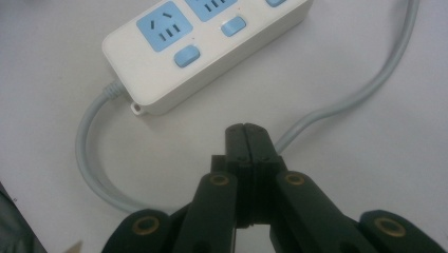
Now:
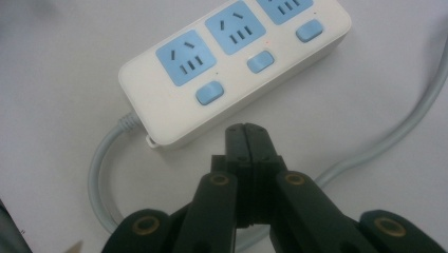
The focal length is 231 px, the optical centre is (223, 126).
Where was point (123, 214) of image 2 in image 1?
[110, 179]
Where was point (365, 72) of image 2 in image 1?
[335, 37]
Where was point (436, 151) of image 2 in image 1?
[405, 105]
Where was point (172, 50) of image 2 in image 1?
[152, 20]
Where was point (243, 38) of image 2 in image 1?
[217, 6]
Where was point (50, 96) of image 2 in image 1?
[39, 74]
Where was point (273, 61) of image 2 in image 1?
[245, 25]
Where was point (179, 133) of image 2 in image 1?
[159, 94]
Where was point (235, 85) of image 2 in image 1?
[210, 48]
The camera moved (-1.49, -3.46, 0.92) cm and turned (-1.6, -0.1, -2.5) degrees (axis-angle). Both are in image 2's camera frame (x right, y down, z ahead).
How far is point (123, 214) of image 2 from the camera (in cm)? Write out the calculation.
In image 1: (110, 179)
Lens distortion: small
With the camera's turn undone = (110, 179) rotated by (1.6, 0.1, 2.5) degrees = (109, 167)
Parallax in y = 167 - 214 = -47 px
Pixels from centre = 167 - 126 = 41 px
Depth = (focal length * move down - pixels from centre * move ahead) / parallax = (231 * (-3.46) - 41 * 0.92) / (-47) = (-799.26 - 37.72) / (-47) = -836.98 / (-47) = 17.8 cm
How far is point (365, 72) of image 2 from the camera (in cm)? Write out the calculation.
In image 1: (335, 37)
Lens distortion: small
With the camera's turn undone = (335, 37) rotated by (1.6, 0.1, 2.5) degrees = (341, 34)
Parallax in y = 34 - 72 = -38 px
Pixels from centre = 34 - 126 = -92 px
Depth = (focal length * move down - pixels from centre * move ahead) / parallax = (231 * (-3.46) - (-92) * 0.92) / (-38) = (-799.26 - (-84.64)) / (-38) = -714.62 / (-38) = 18.8 cm
